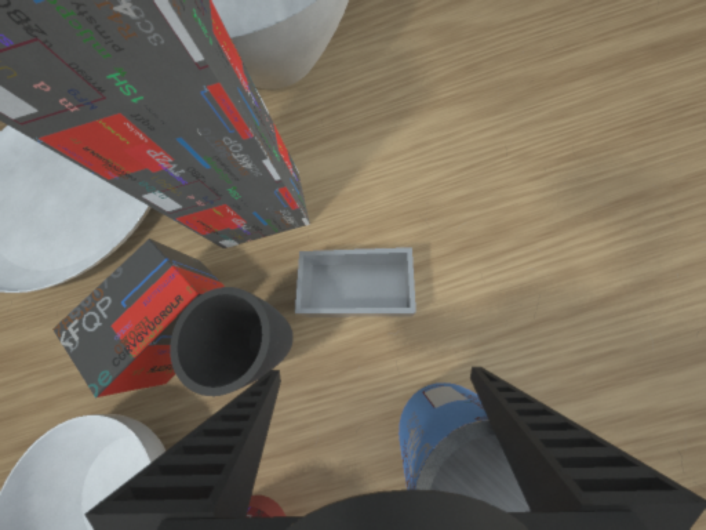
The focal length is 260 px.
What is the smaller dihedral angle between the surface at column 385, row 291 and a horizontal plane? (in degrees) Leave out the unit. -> 0
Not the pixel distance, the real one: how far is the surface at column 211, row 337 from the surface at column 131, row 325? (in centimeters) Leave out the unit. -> 5
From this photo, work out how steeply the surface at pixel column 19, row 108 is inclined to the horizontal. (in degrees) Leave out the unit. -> 90
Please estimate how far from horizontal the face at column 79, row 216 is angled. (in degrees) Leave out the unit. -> 0
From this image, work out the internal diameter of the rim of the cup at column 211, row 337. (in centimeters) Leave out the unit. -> 6
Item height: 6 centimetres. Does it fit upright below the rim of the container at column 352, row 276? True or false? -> False.
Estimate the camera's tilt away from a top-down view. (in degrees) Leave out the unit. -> 18
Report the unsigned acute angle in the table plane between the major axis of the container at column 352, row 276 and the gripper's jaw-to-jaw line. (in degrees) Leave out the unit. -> 1
